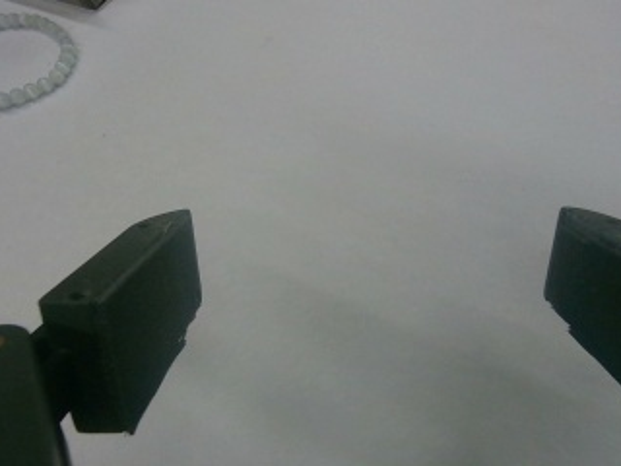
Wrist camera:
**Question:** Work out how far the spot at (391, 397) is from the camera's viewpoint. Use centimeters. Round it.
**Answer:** It's about 12 cm away.

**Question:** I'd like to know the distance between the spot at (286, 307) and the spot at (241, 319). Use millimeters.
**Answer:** Straight line: 14 mm.

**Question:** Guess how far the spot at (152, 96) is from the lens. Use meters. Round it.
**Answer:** 0.19 m.

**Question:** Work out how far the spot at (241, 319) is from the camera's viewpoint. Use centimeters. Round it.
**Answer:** It's about 13 cm away.

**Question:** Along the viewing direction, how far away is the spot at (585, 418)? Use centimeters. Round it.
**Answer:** 11 cm or so.

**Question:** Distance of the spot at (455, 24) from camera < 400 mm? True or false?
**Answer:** true

